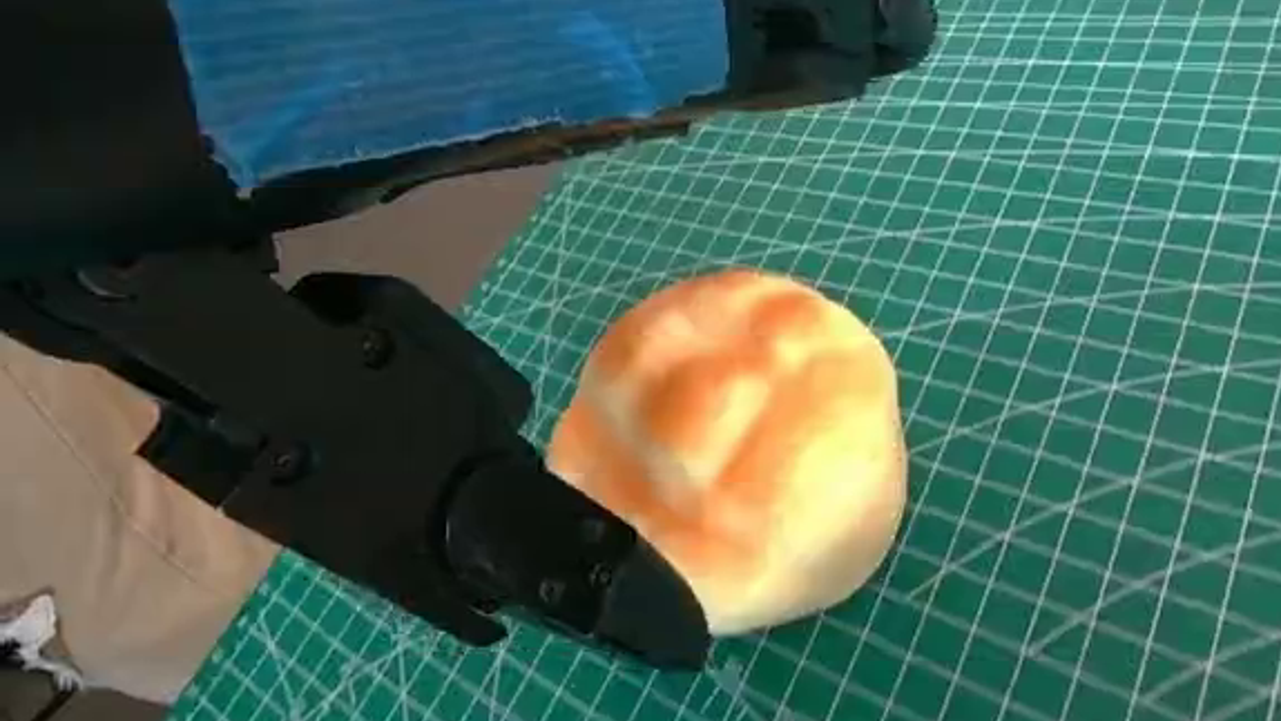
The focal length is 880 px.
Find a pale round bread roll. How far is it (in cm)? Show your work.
Location: (730, 420)
Edges: (626, 314), (876, 568)
Size in pixels = sqrt((876 - 626)**2 + (568 - 314)**2) = 356 px
Actual size ~ 7.4 cm
Distance = focal length * actual size / size in pixels = 880 * 7.4 / 356 = 18.3 cm
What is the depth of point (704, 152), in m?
0.291
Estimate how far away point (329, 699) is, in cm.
21.5
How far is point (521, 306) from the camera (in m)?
0.278
